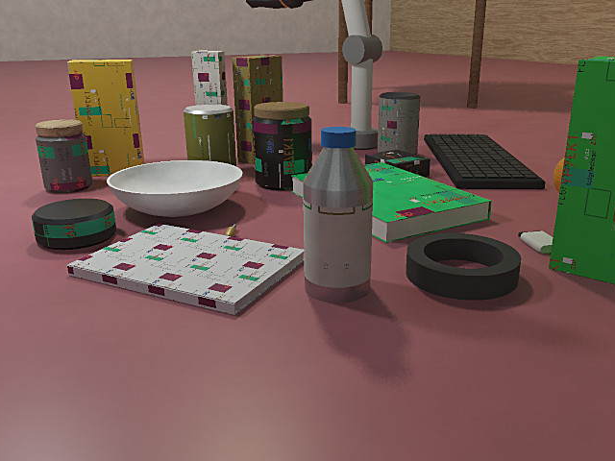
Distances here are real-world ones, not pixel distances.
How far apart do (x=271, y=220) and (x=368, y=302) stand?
245 millimetres

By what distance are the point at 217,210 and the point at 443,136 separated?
1.845ft

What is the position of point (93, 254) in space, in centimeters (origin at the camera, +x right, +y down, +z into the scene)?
(-21.6, 2.5, 59.0)

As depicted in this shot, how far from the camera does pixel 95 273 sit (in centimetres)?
55.2

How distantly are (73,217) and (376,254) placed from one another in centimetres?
32.7

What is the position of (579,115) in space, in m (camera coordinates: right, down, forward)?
(0.247, -0.104, 0.509)

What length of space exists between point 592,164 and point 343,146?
0.23 m

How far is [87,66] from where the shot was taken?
86.8 centimetres

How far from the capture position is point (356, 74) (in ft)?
3.49

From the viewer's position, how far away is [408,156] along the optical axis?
3.018 feet

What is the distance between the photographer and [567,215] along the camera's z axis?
54.0 centimetres

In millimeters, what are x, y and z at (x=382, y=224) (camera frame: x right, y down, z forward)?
(85, -7, 641)

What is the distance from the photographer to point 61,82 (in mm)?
2313

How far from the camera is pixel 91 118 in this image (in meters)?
0.89

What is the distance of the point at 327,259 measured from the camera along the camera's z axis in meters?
0.49

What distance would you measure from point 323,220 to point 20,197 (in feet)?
1.76

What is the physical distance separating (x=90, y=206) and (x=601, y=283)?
54.5 cm

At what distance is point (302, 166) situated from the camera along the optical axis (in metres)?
0.83
